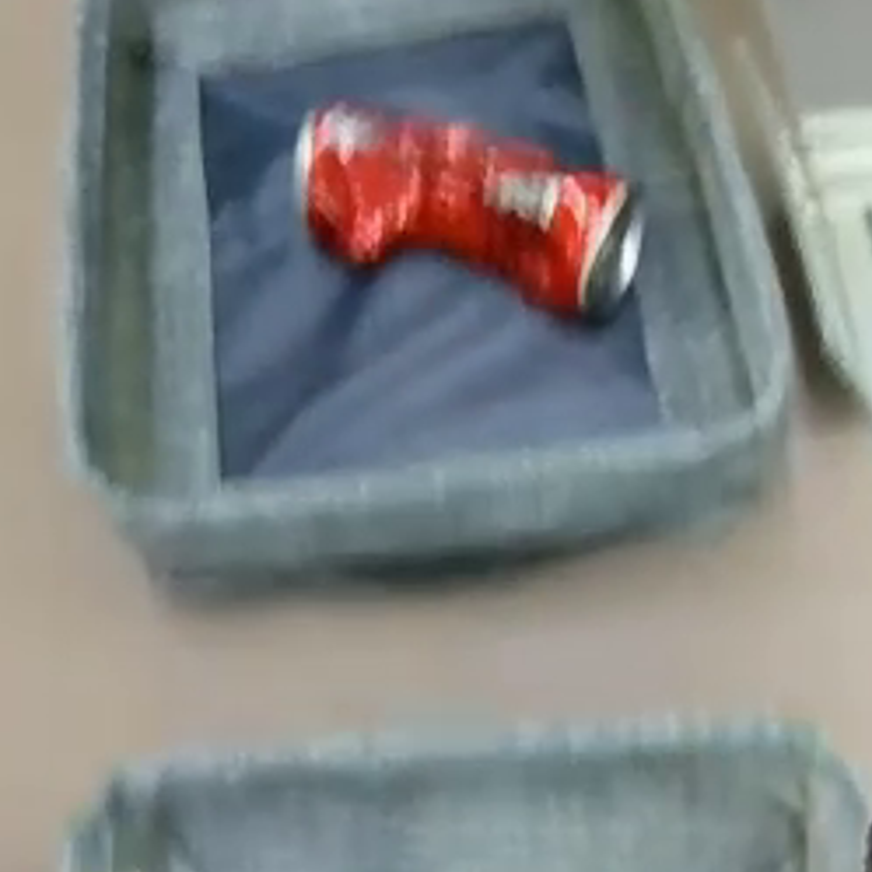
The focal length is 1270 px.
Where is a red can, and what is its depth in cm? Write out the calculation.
Position in the image: (386, 180)
Edges: (299, 168), (639, 252)
Apparent size = sqrt((639 - 299)**2 + (252 - 168)**2) = 350 px
Actual size ~ 12.7 cm
Distance from the camera = focal length * actual size / apparent size = 1270 * 12.7 / 350 = 46.1 cm
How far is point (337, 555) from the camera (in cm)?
40.8
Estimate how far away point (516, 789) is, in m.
0.346
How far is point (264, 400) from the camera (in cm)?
46.5
